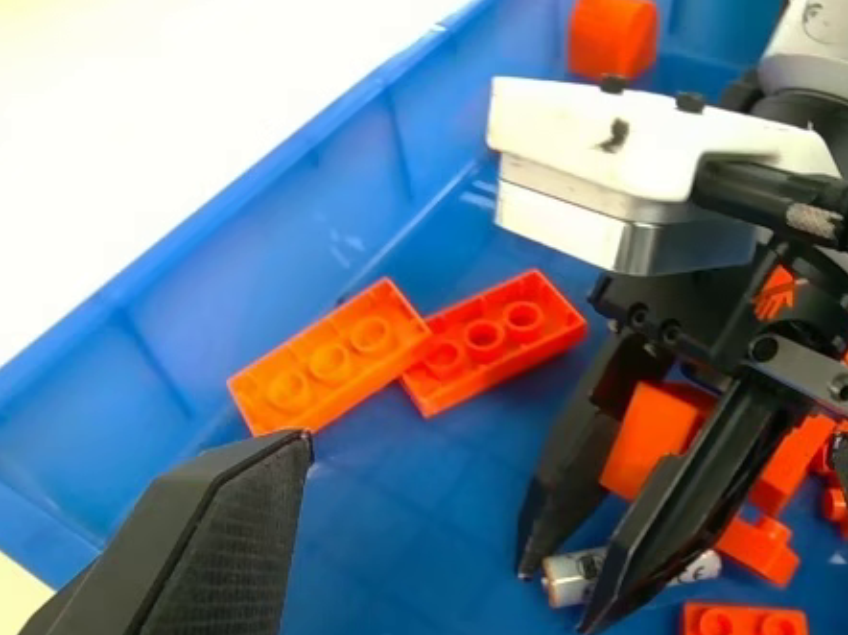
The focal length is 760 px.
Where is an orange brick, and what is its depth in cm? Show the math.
Pixel: (304, 384)
Edges: (245, 422), (414, 312)
Apparent span = √((414 − 245)² + (422 − 312)²) = 202 px
Real span ≈ 6.2 cm
Depth = focal length × real span / apparent span = 760 × 6.2 / 202 = 23.3 cm
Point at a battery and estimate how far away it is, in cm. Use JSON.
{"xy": [568, 576], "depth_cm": 19.7}
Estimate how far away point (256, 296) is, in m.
0.23
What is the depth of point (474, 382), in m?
0.24
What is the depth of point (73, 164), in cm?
33.5
